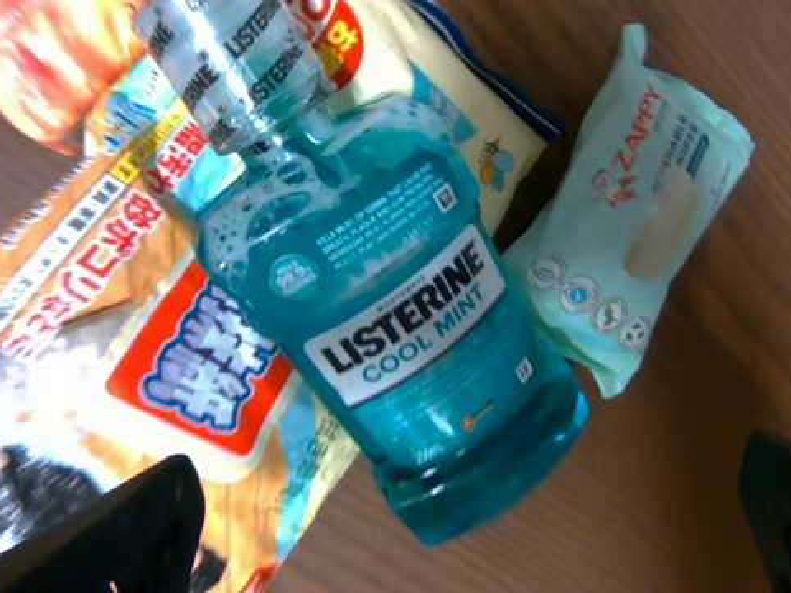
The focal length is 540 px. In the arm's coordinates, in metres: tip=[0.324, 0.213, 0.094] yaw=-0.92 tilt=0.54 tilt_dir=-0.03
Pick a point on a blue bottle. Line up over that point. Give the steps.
Blue bottle: at (345, 247)
Where the gripper would land: (389, 423)
Error right in the picture ≈ -0.014 m
Error up in the picture ≈ 0.045 m
Picture right, in the arm's axes = (cos(yaw), sin(yaw)) = (cos(-0.92), sin(-0.92)) = (0.606, -0.796)
Picture up, in the arm's axes = (-sin(yaw), cos(yaw)) = (0.796, 0.606)
Move = error right × picture right + error up × picture up = -0.014 × (0.606, -0.796) + 0.045 × (0.796, 0.606) = (0.027, 0.038) m
Target = tip + move = (0.324, 0.213) + (0.027, 0.038) = (0.351, 0.251) m
Distance to move = √(0.027² + 0.038²) = 0.047 m
Already lined up (within 0.02 m)? 0.047 ≥ 0.02, so no
